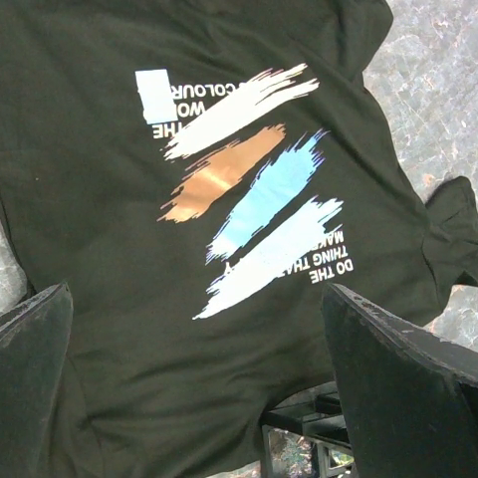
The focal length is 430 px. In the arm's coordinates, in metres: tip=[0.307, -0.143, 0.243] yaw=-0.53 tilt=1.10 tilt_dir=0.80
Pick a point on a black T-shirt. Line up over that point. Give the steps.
Black T-shirt: pixel (202, 191)
Spot straight below the gripper: (84, 304)
Offset right in the image ≈ 0.108 m
Offset up in the image ≈ 0.107 m
Image right, in the arm's axes = (cos(yaw), sin(yaw)) = (cos(-0.53), sin(-0.53)) = (0.863, -0.506)
Image up, in the arm's axes = (-sin(yaw), cos(yaw)) = (0.506, 0.863)
Move = offset right · image right + offset up · image up = 0.108 · (0.863, -0.506) + 0.107 · (0.506, 0.863) = (0.147, 0.038) m
New position = tip + move = (0.307, -0.143) + (0.147, 0.038) = (0.454, -0.105) m
Length of the move = √(0.147² + 0.038²) = 0.152 m
Already lined up (within 0.02 m)? 0.152 ≥ 0.02, so no
